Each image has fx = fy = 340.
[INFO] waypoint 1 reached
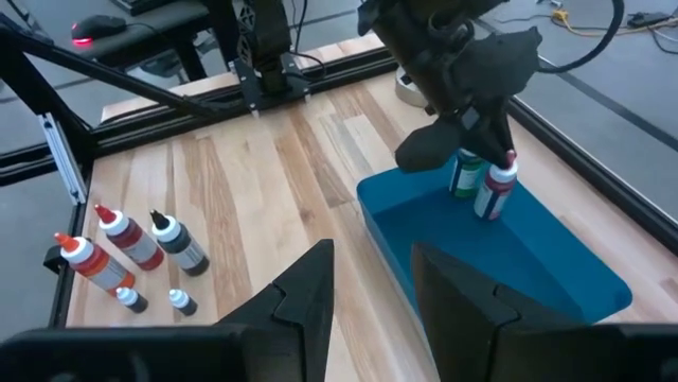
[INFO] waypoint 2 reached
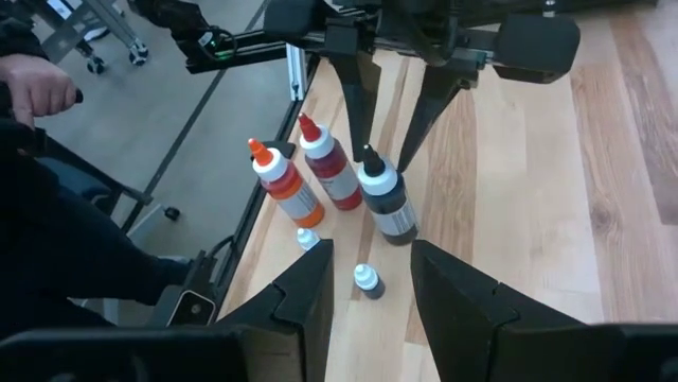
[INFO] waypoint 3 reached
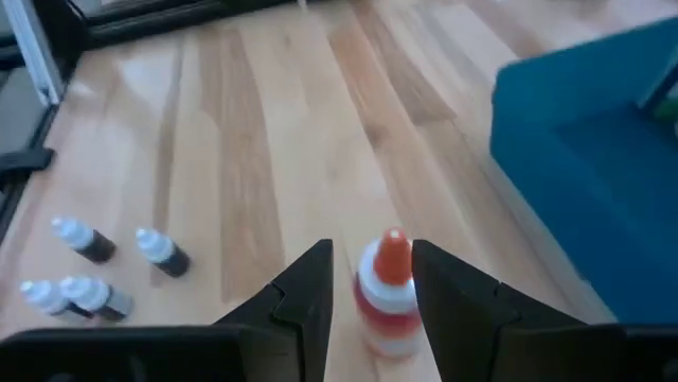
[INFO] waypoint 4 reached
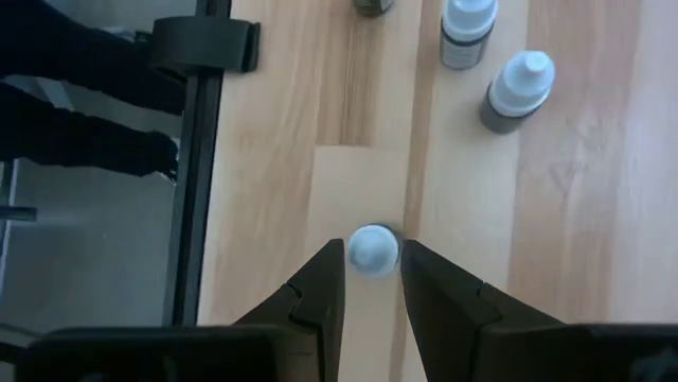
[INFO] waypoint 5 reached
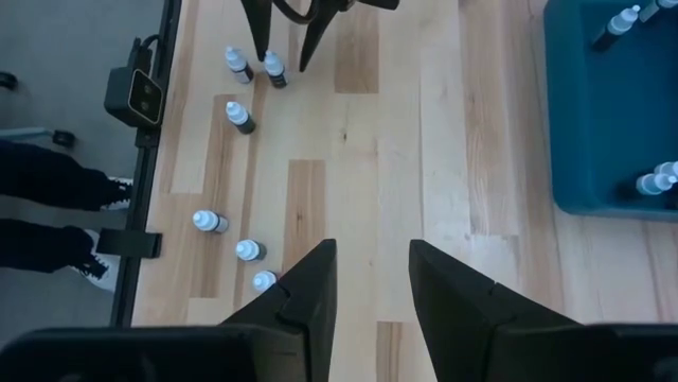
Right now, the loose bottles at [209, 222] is 23.3 centimetres from the gripper tips.
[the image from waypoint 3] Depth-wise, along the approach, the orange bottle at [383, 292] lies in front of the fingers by 0.8 centimetres.
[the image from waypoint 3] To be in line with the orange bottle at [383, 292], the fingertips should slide 0.5 centimetres right.
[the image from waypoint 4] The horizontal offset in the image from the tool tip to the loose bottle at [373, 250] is 0.2 centimetres right.
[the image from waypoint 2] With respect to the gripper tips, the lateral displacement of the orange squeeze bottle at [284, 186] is 6.0 centimetres left.
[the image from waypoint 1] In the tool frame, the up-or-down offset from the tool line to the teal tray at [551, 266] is 16.7 centimetres down.
